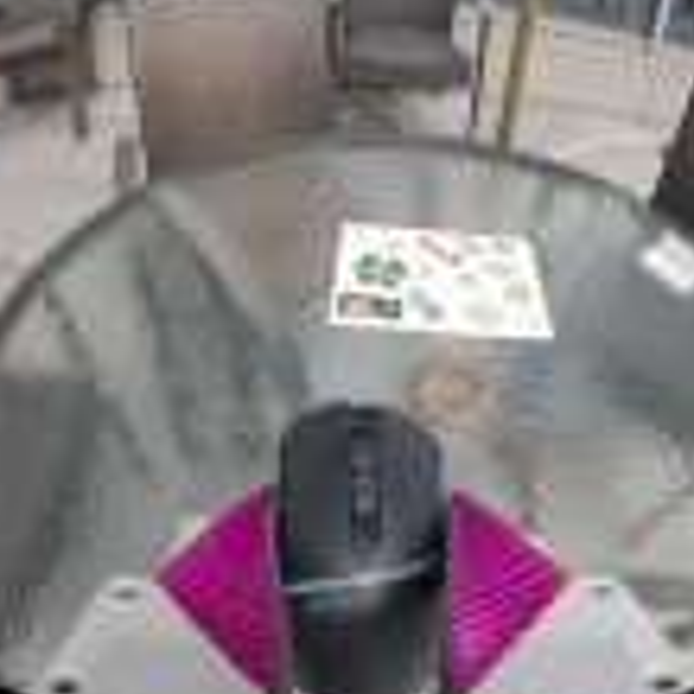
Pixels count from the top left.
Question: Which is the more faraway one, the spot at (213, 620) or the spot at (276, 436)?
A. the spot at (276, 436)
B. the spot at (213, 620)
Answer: A

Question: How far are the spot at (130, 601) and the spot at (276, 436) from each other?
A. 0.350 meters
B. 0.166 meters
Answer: A

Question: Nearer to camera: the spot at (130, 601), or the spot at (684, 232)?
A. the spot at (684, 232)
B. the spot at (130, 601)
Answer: B

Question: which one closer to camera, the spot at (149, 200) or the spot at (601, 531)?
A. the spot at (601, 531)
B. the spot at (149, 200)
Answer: A

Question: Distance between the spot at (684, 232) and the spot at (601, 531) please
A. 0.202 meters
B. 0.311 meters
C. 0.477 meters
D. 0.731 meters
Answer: C

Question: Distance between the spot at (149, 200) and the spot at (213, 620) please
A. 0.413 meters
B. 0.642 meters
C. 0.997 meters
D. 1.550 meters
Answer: B

